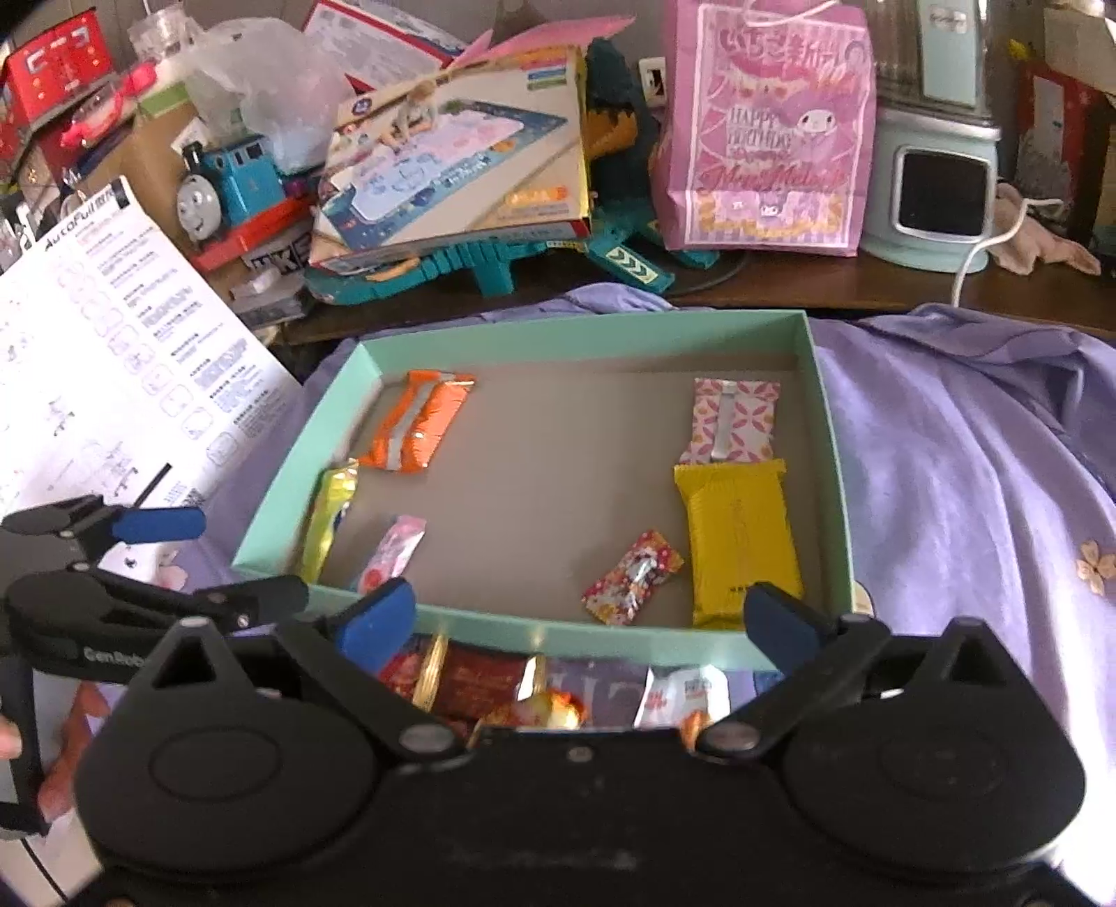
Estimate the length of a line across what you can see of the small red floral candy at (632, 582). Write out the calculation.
Actual size ≈ 2.8 cm
Opposite edges: (616, 565), (649, 599)
Size in pixels = sqrt((649 - 616)^2 + (599 - 565)^2) = 47 px
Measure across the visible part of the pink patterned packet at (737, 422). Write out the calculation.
Actual size ≈ 5.8 cm
Opposite edges: (691, 420), (773, 424)
Size in pixels = sqrt((773 - 691)^2 + (424 - 420)^2) = 82 px
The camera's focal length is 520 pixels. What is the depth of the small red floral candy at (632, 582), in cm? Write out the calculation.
Distance = focal length * actual size / size in pixels = 520 * 2.8 / 47 = 31.0 cm
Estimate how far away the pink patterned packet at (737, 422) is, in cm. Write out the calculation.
Distance = focal length * actual size / size in pixels = 520 * 5.8 / 82 = 36.8 cm
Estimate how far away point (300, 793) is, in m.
0.042
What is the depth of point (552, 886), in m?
0.035
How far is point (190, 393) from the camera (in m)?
0.517
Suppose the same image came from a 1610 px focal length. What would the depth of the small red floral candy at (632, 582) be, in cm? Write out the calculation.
Distance = focal length * actual size / size in pixels = 1610 * 2.8 / 47 = 95.9 cm
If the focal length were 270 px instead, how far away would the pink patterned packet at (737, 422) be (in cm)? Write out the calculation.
Distance = focal length * actual size / size in pixels = 270 * 5.8 / 82 = 19.1 cm
